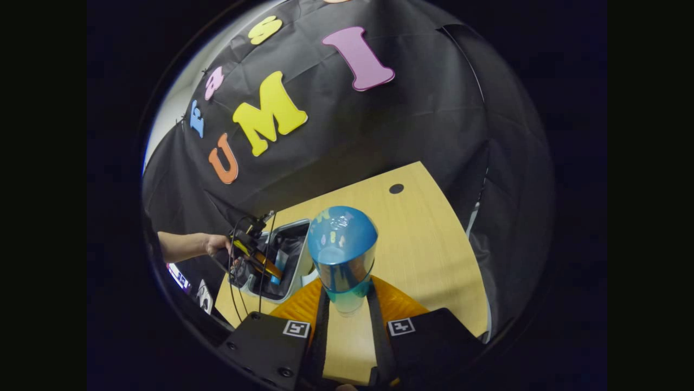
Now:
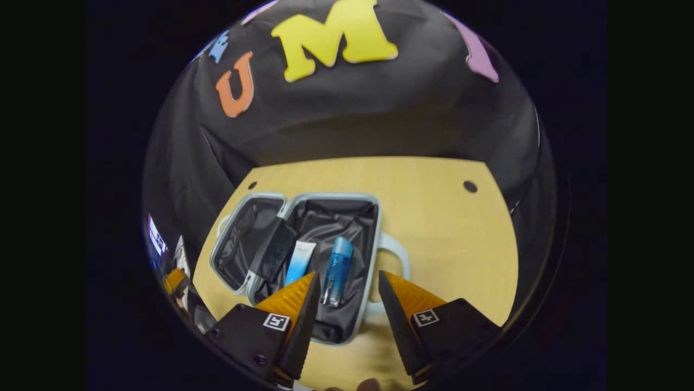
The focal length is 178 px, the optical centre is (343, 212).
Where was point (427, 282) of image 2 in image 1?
hidden
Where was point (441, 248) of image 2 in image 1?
hidden
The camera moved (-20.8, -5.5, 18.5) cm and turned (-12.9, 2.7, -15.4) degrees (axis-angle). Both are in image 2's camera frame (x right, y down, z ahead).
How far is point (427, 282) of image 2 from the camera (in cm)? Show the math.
Match in image 1: hidden, so can't triangulate
Depth by eye ~ 29.4 cm
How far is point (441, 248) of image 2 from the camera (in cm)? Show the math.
Match in image 1: hidden, so can't triangulate
Depth by eye ~ 33.5 cm
